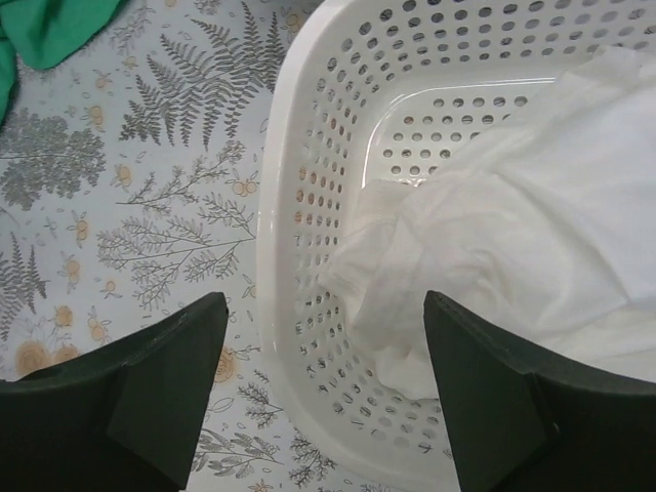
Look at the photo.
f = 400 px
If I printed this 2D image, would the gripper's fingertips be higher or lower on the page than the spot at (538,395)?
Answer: higher
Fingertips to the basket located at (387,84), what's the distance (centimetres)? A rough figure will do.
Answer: 16 centimetres
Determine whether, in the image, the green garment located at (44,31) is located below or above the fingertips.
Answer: above
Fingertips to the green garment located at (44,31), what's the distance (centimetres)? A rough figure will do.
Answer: 36 centimetres
